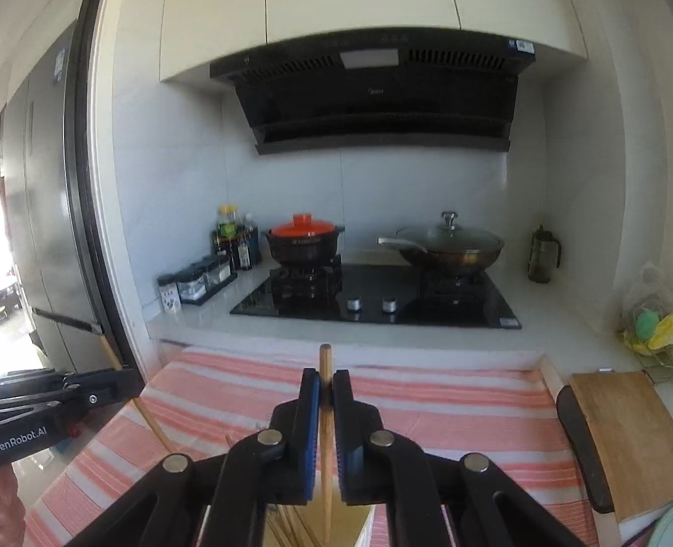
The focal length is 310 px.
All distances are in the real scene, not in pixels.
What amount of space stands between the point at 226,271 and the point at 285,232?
31.8 cm

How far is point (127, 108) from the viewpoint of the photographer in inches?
24.07

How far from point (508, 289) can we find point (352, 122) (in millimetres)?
729

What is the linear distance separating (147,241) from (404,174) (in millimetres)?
879

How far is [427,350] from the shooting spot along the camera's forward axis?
593mm

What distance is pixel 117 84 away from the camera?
1.807 feet

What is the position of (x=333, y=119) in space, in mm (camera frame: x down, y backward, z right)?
(-500, -901, -5)

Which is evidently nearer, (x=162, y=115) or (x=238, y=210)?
(x=162, y=115)

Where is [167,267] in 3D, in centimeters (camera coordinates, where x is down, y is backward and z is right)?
(-2.8, -85.7, -53.0)

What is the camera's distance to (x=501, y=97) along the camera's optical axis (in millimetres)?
724

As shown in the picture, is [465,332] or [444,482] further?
[465,332]

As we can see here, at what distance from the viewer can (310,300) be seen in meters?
0.83

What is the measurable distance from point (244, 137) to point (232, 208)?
0.990 ft

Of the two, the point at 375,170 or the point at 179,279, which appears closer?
the point at 179,279

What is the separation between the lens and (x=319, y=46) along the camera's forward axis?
62.4 cm

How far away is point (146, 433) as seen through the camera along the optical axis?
0.43 m

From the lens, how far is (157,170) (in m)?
0.78
